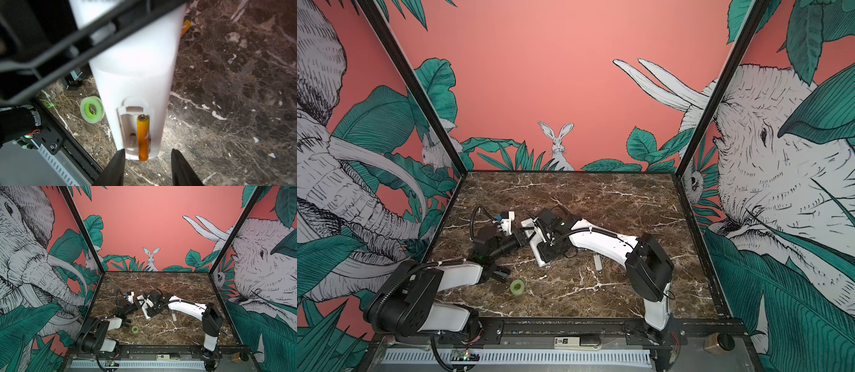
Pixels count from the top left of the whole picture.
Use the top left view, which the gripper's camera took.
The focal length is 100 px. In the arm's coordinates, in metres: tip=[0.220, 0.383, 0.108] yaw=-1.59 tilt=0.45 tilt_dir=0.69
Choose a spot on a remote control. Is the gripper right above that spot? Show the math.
Remote control: at (136, 81)
Going straight down, the gripper lands at: (146, 154)
Gap right in the picture: about 0.003 m
Gap up in the picture: about 0.062 m
Picture right, in the arm's axes = (cos(yaw), sin(yaw)) = (cos(-1.59), sin(-1.59)) = (-0.019, -1.000)
Picture up, in the arm's axes = (-sin(yaw), cos(yaw)) = (1.000, -0.019)
Move = gap right * picture right + gap up * picture up = 0.003 * (-0.019, -1.000) + 0.062 * (1.000, -0.019) = (0.062, -0.004) m
Goal = tip + move = (0.220, 0.383) + (0.062, -0.004) = (0.282, 0.379) m
Distance to move = sqrt(0.062^2 + (-0.004)^2) = 0.062 m
Lined up (within 0.02 m)? 0.062 >= 0.02, so no
